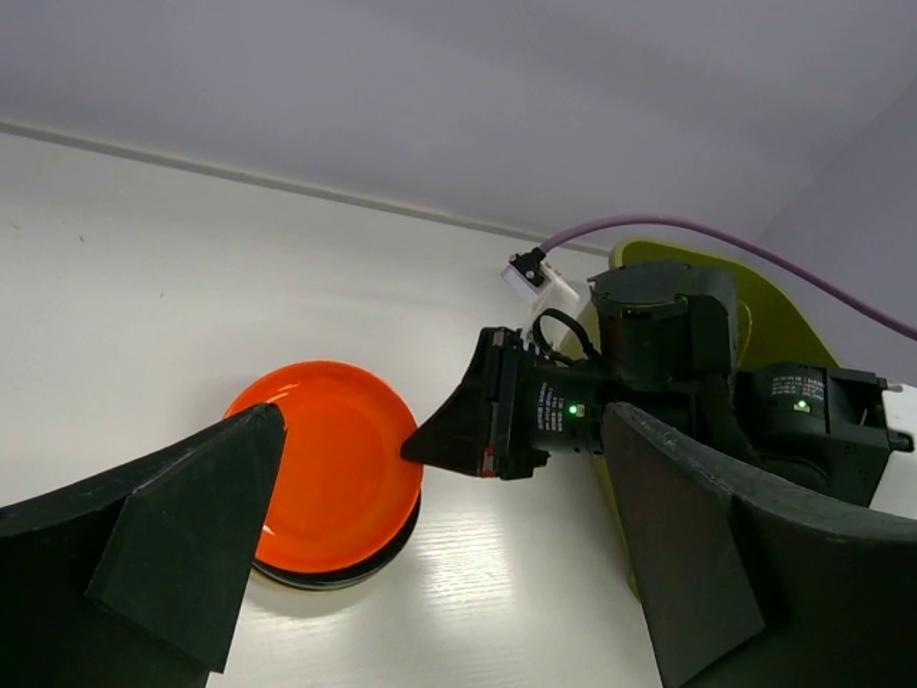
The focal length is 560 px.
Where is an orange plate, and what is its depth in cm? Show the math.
Position in the image: (327, 462)
Edges: (308, 362), (353, 584)
Span in pixels = √((353 − 308)² + (584 − 362)²) = 227 px
Real span ≈ 16.8 cm
Distance from the camera = focal length × real span ÷ span in pixels = 560 × 16.8 ÷ 227 = 41.4 cm
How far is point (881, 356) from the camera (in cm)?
77.7
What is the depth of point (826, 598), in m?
0.059
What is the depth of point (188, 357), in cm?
47.9
